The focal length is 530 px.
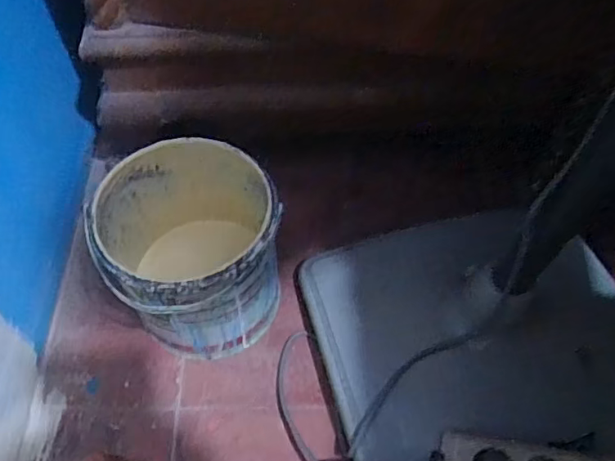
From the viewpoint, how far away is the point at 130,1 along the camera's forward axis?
0.572 metres

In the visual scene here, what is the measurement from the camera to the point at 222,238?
668 millimetres

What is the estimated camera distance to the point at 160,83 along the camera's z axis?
0.641 meters

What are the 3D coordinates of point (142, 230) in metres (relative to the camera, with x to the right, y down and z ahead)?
(-0.196, 0.000, 0.627)

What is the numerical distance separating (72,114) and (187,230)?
0.236m

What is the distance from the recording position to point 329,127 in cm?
67.3

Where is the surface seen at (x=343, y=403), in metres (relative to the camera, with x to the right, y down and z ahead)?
(0.038, 0.182, 0.553)

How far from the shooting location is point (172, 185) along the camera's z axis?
2.010ft

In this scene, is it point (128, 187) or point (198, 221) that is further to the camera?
point (198, 221)

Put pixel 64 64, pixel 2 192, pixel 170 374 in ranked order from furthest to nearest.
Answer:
pixel 64 64
pixel 170 374
pixel 2 192

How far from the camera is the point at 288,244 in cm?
73.7

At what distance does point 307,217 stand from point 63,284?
1.069ft

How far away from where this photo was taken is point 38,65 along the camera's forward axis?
632 mm

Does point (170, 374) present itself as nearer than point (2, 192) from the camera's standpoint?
No

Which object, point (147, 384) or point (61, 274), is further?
point (61, 274)

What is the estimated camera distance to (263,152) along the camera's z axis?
0.703 m

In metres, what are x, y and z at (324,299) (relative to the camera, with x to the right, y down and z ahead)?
(0.019, 0.080, 0.611)

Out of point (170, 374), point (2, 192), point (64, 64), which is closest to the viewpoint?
point (2, 192)

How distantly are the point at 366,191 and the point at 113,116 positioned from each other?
0.333 meters

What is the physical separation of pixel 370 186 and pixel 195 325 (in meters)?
0.290

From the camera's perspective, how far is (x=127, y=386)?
0.602 m

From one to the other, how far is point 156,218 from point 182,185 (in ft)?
0.182

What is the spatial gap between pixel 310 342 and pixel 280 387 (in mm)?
64
